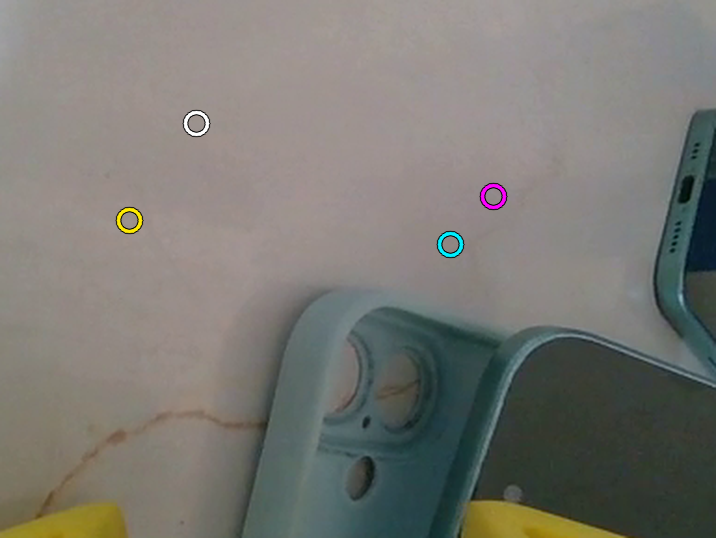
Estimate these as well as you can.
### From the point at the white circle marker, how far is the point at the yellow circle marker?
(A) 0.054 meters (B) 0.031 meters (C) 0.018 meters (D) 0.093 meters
C

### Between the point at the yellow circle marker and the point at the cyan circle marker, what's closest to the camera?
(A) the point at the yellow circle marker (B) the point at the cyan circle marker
A

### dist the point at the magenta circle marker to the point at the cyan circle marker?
0.018 meters

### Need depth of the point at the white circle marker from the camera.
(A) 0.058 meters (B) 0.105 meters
B

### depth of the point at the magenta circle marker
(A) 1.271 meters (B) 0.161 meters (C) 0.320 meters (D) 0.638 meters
B

